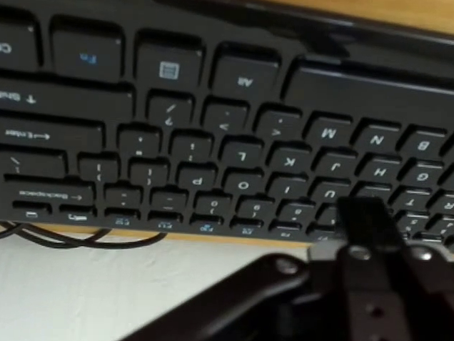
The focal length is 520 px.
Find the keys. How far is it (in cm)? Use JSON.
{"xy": [290, 158], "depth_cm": 20.0}
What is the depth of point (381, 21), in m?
0.159
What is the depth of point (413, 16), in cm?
16.6
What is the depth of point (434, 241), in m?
0.270
